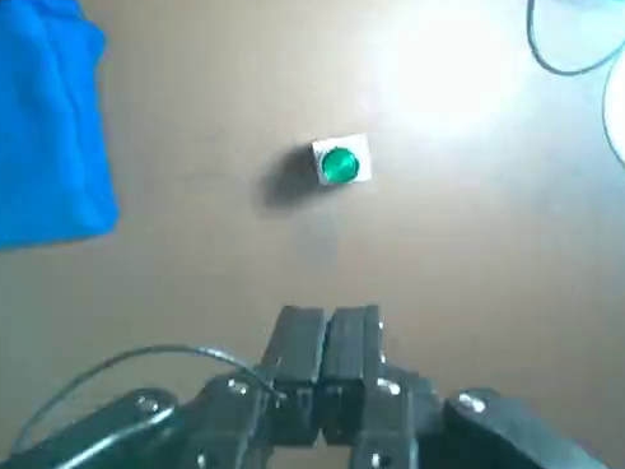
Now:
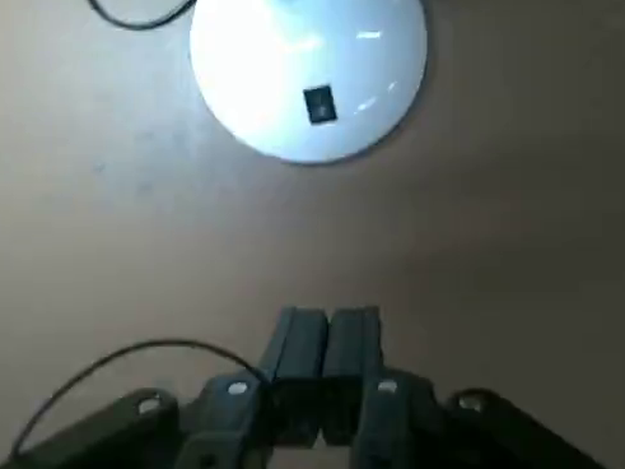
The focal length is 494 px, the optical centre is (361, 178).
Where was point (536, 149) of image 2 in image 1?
out of view
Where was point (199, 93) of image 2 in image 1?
[600, 130]
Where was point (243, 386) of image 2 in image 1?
on the gripper
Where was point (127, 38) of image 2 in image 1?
[551, 80]
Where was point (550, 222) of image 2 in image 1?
out of view
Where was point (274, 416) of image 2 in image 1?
on the gripper
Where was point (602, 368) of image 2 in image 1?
out of view
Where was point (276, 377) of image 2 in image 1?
on the gripper
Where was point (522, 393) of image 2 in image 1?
out of view
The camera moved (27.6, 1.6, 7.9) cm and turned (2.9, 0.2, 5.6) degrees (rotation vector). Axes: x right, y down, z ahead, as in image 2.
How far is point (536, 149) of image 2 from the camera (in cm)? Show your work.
Match in image 1: out of view, so can't triangulate
Depth ≈ 30.7 cm
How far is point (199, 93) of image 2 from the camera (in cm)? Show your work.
Match in image 1: (600, 130)
Lens distortion: small
Corrected for the turn = (600, 130) rotated by (-2.9, -0.2, -5.6) degrees = (592, 132)
Shift in x = 592 - 199 = 393 px
Pixels from centre = 592 - 361 = 231 px
Depth = (focal length × move right - pixels from centre × move ahead) / shift = (494 × 27.6 - 231 × 7.9) / 393 = (13634.4 - 1824.9) / 393 = 11809.5 / 393 = 30.0 cm
